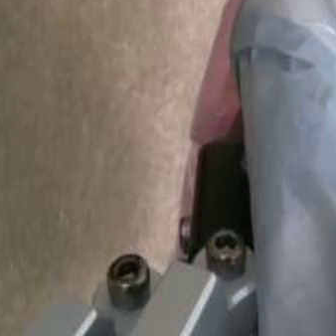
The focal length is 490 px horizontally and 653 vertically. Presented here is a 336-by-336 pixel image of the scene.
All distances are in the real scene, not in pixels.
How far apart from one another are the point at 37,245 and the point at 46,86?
4.36 inches

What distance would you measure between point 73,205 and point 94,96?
0.285ft

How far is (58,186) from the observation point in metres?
0.474

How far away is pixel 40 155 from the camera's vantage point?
46.2 centimetres

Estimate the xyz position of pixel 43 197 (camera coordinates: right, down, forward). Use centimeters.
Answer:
(-11.2, 1.9, 46.2)

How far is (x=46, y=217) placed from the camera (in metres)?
0.463

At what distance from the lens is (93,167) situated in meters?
0.502

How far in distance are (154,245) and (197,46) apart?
204 millimetres

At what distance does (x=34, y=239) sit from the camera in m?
0.454

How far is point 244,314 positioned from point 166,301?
0.064 ft

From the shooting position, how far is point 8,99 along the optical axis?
44.4 cm

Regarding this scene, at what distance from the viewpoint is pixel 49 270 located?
462 millimetres

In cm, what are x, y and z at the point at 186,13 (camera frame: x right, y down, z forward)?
(2.5, -14.9, 61.6)

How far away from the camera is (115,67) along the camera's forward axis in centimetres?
53.0

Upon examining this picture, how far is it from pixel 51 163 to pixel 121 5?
6.30 inches

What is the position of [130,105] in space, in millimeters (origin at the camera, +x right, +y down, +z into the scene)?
(-39, -52, 541)

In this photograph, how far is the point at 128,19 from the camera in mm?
546
